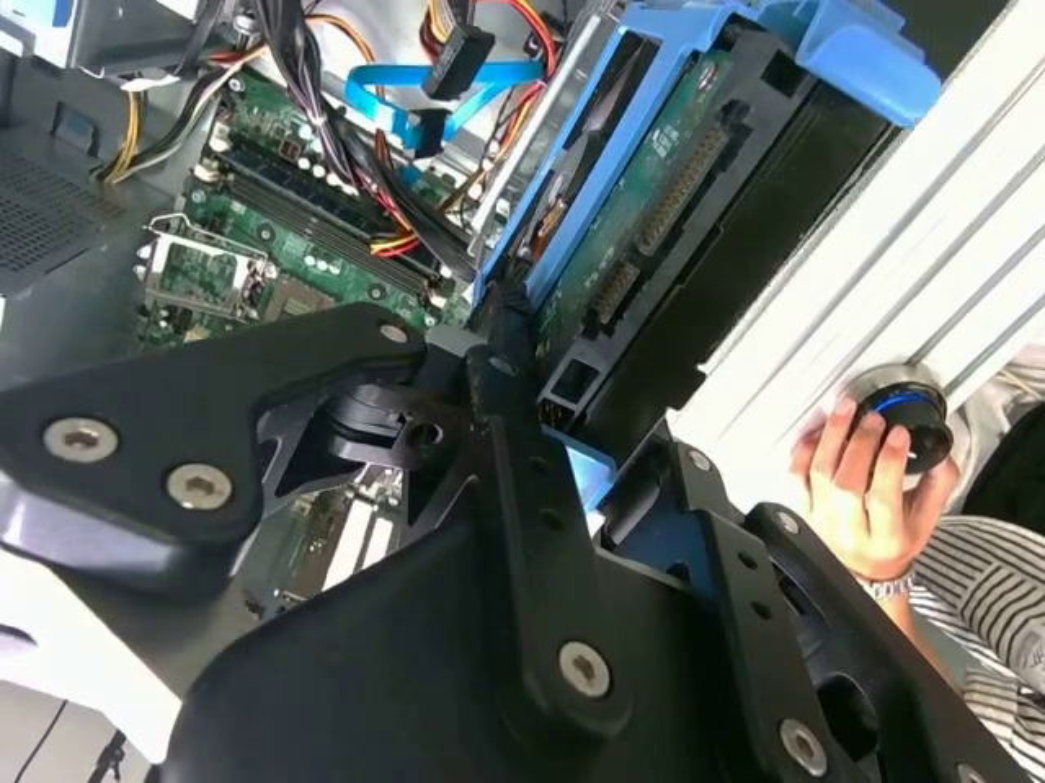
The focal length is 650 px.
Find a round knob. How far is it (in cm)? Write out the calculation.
Pixel: (902, 392)
Endpoints: (874, 370), (939, 462)
Span in pixels = sqrt((939 - 874)**2 + (462 - 370)**2) = 113 px
Physical span ~ 7.4 cm
Distance = focal length * physical span / span in pixels = 650 * 7.4 / 113 = 42.6 cm
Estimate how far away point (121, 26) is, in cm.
23.9
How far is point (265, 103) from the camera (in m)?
0.360
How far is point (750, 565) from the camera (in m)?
0.092
